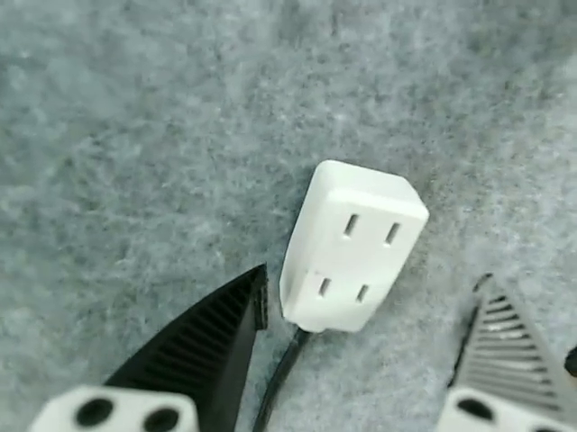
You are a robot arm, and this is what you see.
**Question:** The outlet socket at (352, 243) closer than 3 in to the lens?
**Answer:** no

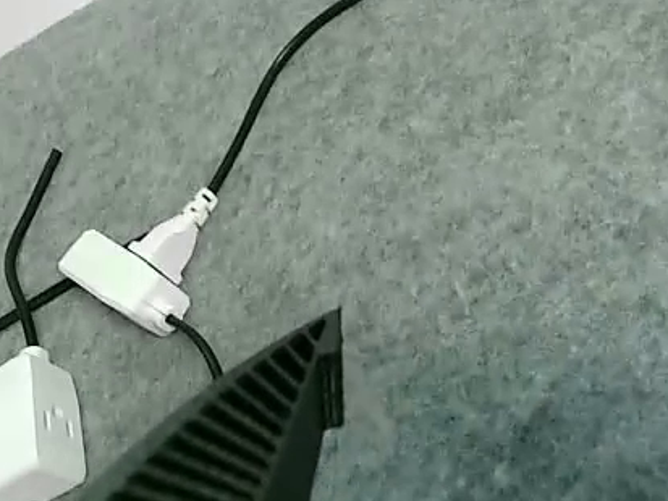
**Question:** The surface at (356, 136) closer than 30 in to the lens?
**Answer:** yes

